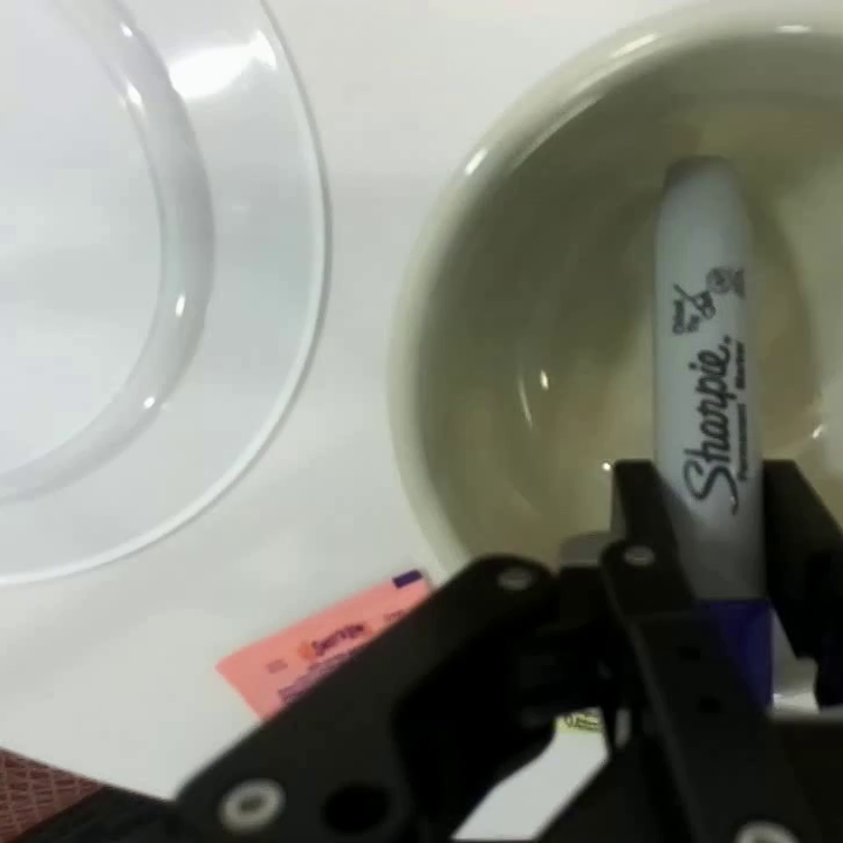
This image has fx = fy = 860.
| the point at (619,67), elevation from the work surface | 58 mm |
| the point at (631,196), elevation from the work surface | 16 mm |
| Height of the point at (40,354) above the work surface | 0 mm |
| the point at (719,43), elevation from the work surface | 62 mm |
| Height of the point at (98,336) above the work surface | 0 mm |
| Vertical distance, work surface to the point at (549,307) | 16 mm |
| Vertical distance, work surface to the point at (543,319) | 16 mm |
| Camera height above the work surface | 202 mm |
